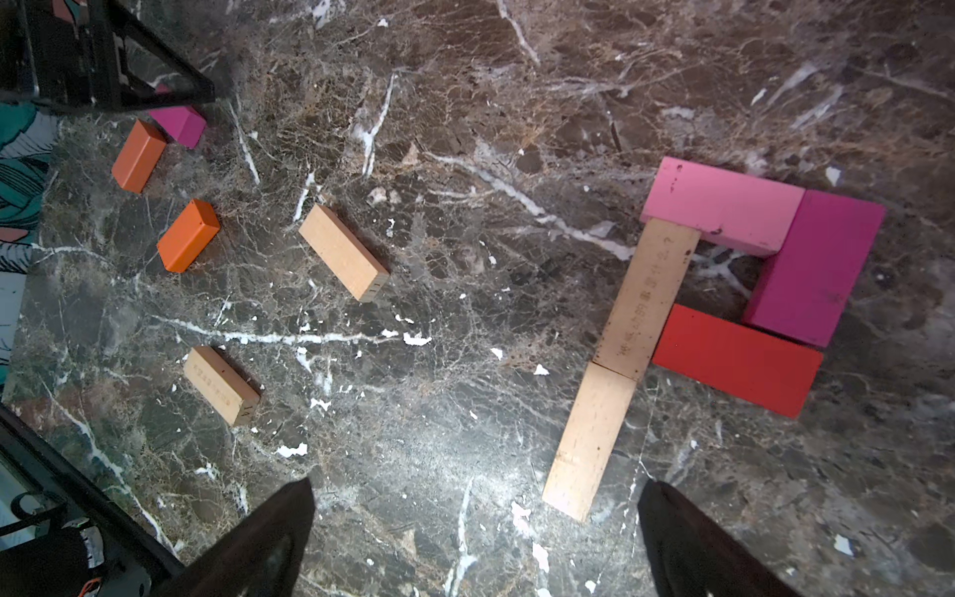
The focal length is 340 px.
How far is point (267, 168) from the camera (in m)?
0.28
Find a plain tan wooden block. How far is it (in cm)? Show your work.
Position in the image: (323, 231)
Opposite edges: (308, 215), (377, 291)
Size in the image = sqrt((377 - 308)^2 + (291 - 215)^2) = 103 px
True size: about 7.7 cm
Distance = focal length * true size / size in the image = 340 * 7.7 / 103 = 25.4 cm
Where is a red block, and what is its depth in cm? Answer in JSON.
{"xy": [747, 363], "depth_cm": 15.2}
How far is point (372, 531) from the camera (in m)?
0.23
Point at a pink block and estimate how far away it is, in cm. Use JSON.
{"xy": [741, 208], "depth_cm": 15.6}
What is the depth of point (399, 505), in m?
0.23
